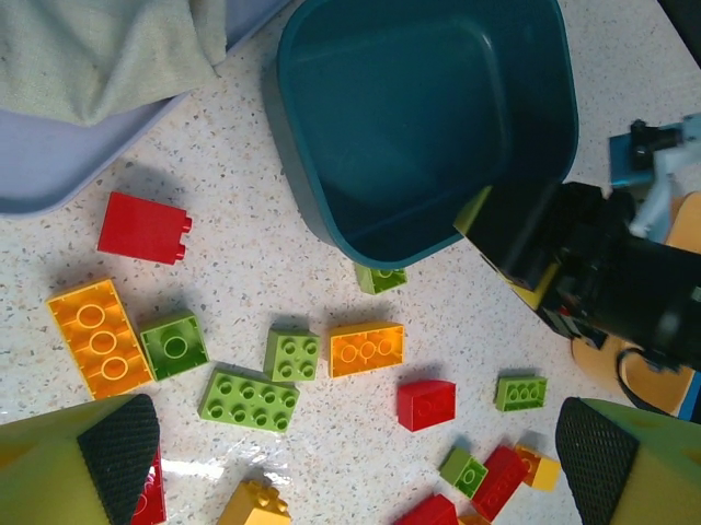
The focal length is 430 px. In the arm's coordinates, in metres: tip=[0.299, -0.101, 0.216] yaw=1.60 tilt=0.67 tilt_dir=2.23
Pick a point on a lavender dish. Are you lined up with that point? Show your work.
Lavender dish: pixel (65, 164)
Where the gripper would land if lowered straight down: (183, 289)
Error right in the picture ≈ -0.059 m
Error up in the picture ≈ 0.074 m
Picture right, in the arm's axes = (cos(yaw), sin(yaw)) = (cos(1.60), sin(1.60)) = (-0.029, 1.000)
Picture up, in the arm's axes = (-sin(yaw), cos(yaw)) = (-1.000, -0.029)
Move = error right * picture right + error up * picture up = -0.059 * (-0.029, 1.000) + 0.074 * (-1.000, -0.029) = (-0.072, -0.061) m
Target = tip + move = (0.299, -0.101) + (-0.072, -0.061) = (0.227, -0.162) m
Distance to move = sqrt((-0.072)^2 + (-0.061)^2) = 0.094 m
Lined up (within 0.02 m)? 0.094 >= 0.02, so no
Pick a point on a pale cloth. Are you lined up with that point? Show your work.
Pale cloth: pixel (110, 44)
Where the gripper would land if lowered straight down: (183, 289)
Error right in the picture ≈ -0.035 m
Error up in the picture ≈ 0.133 m
Picture right, in the arm's axes = (cos(yaw), sin(yaw)) = (cos(1.60), sin(1.60)) = (-0.029, 1.000)
Picture up, in the arm's axes = (-sin(yaw), cos(yaw)) = (-1.000, -0.029)
Move = error right * picture right + error up * picture up = -0.035 * (-0.029, 1.000) + 0.133 * (-1.000, -0.029) = (-0.132, -0.039) m
Target = tip + move = (0.299, -0.101) + (-0.132, -0.039) = (0.167, -0.140) m
Distance to move = sqrt((-0.132)^2 + (-0.039)^2) = 0.138 m
Lined up (within 0.02 m)? 0.138 >= 0.02, so no
